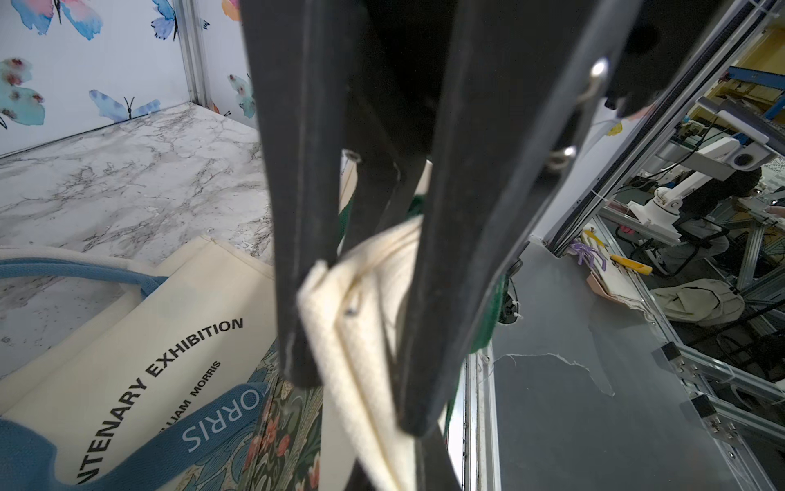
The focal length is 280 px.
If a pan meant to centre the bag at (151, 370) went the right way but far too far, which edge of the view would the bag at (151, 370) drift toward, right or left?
right

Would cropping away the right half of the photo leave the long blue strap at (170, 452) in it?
yes

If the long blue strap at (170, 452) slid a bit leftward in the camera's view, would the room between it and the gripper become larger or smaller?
larger

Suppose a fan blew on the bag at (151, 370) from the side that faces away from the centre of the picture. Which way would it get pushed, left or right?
right

